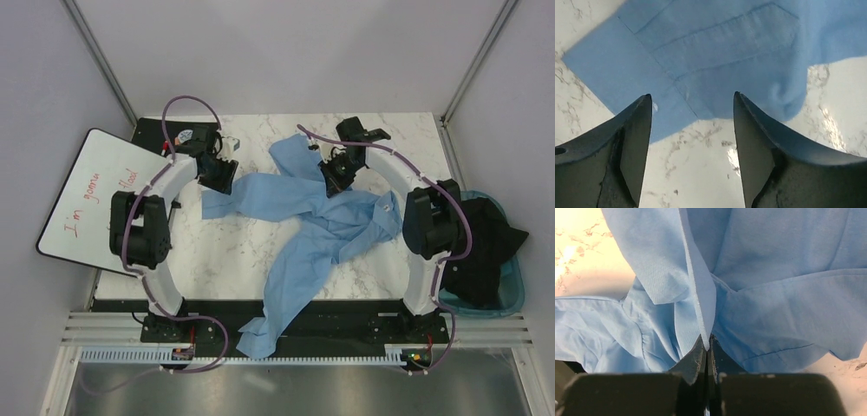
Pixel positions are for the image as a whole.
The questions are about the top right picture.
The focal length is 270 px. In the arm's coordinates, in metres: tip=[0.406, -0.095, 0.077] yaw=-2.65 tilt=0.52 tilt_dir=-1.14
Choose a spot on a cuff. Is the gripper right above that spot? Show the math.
Cuff: at (627, 73)
Going straight down, the gripper lands at: (689, 60)
Gap right in the picture ≈ -0.049 m
Gap up in the picture ≈ -0.010 m
Picture right, in the arm's axes = (cos(yaw), sin(yaw)) = (cos(-2.65), sin(-2.65)) = (-0.882, -0.472)
Picture up, in the arm's axes = (-sin(yaw), cos(yaw)) = (0.472, -0.882)
Move = gap right × picture right + gap up × picture up = -0.049 × (-0.882, -0.472) + (-0.010) × (0.472, -0.882) = (0.038, 0.032) m
Goal = tip + move = (0.406, -0.095) + (0.038, 0.032) = (0.444, -0.063) m
Distance to move = √(0.038² + 0.032²) = 0.050 m
Lined up (within 0.02 m)? 0.050 ≥ 0.02, so no
